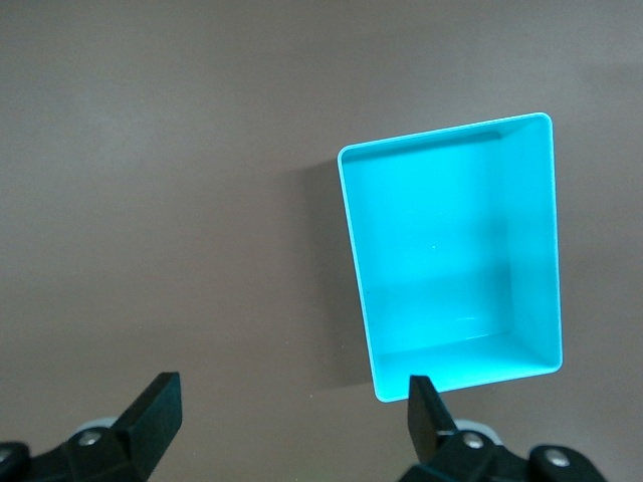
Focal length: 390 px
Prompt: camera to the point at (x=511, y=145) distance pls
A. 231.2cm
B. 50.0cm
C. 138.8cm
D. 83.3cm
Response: B

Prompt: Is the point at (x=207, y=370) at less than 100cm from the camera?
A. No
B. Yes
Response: B

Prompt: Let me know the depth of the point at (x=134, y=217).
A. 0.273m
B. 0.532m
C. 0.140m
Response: B

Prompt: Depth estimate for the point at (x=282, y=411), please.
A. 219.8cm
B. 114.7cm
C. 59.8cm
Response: C

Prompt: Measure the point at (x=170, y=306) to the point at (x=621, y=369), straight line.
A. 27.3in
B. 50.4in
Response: A

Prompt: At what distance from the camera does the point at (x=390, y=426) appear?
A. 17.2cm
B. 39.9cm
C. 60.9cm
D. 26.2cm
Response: C

